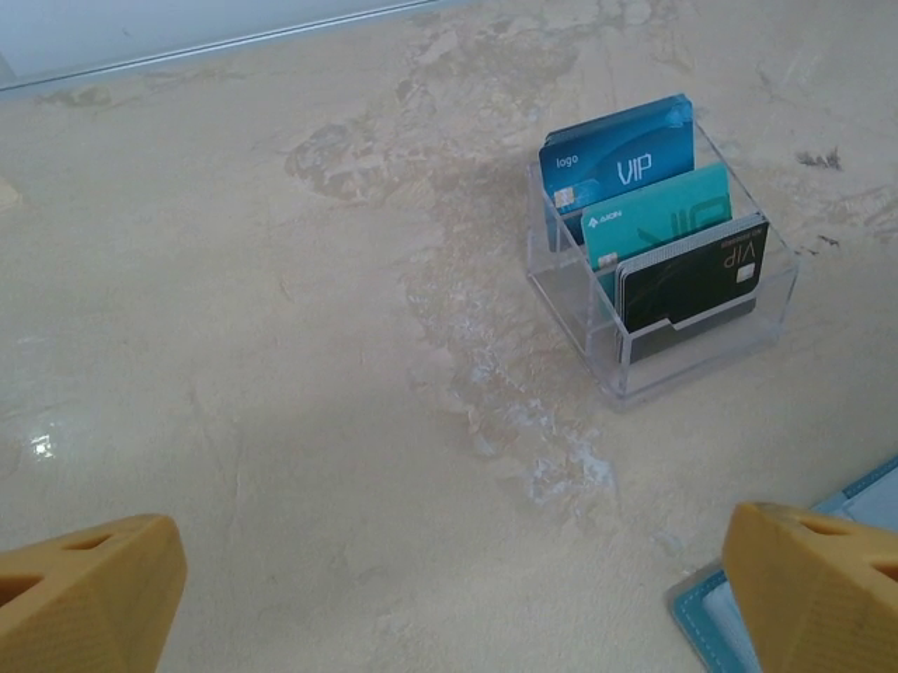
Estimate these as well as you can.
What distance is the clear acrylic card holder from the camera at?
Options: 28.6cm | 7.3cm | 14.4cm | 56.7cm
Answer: 28.6cm
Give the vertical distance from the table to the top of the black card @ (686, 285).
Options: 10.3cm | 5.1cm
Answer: 5.1cm
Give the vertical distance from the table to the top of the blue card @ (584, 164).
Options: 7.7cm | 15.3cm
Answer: 7.7cm
